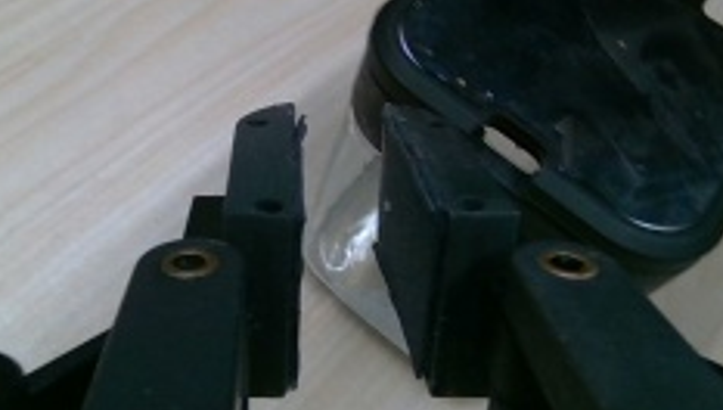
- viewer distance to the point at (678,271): 12.2 cm
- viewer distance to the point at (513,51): 13.2 cm
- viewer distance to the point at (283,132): 9.8 cm
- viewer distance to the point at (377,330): 18.9 cm
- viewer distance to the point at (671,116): 13.3 cm
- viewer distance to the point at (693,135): 13.2 cm
